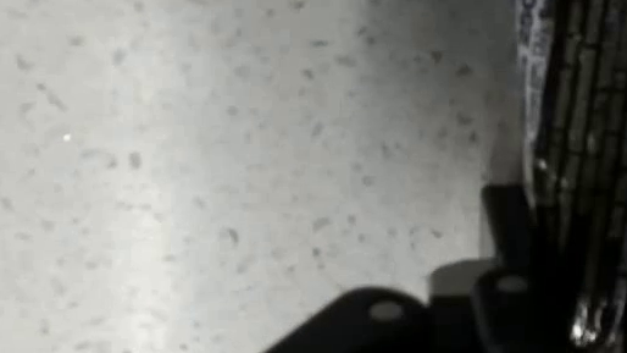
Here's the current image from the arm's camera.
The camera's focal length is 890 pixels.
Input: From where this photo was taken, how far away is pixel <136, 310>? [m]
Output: ~0.185 m
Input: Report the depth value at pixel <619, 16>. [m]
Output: ~0.122 m
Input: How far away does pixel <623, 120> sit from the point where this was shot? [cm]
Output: ~12.8 cm
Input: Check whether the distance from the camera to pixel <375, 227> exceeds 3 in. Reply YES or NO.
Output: YES
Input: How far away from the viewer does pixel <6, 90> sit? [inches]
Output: ~6.7 in
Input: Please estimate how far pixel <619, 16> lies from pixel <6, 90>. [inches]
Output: ~4.4 in
